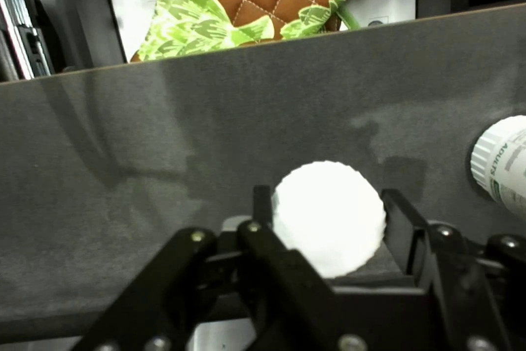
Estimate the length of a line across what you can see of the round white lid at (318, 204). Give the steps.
Physical size: about 5.1 cm
Edge pixels: (290, 172), (367, 261)
Apparent size = sqrt((367 - 290)^2 + (261 - 172)^2) = 118 px
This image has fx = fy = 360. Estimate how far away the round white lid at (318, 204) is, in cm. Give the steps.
Depth = focal length * physical size / apparent size = 360 * 5.1 / 118 = 15.6 cm
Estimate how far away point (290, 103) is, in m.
0.204
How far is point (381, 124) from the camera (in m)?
0.208
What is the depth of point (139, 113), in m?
0.205
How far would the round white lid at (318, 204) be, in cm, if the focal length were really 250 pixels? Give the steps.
Depth = focal length * physical size / apparent size = 250 * 5.1 / 118 = 10.8 cm
